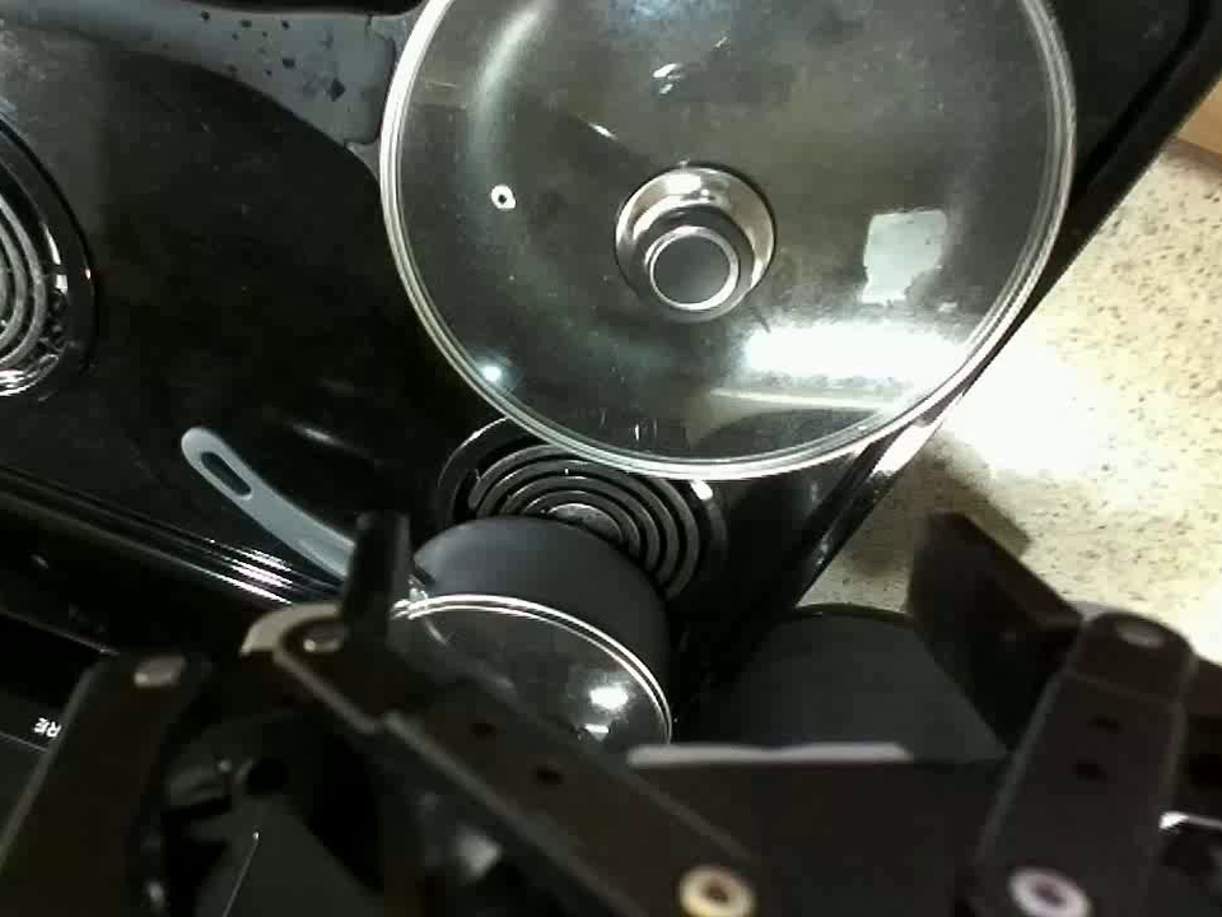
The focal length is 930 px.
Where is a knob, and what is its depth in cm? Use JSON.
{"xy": [693, 220], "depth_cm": 42.9}
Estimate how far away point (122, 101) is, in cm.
48.0
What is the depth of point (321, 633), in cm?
11.6
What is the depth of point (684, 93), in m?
0.410
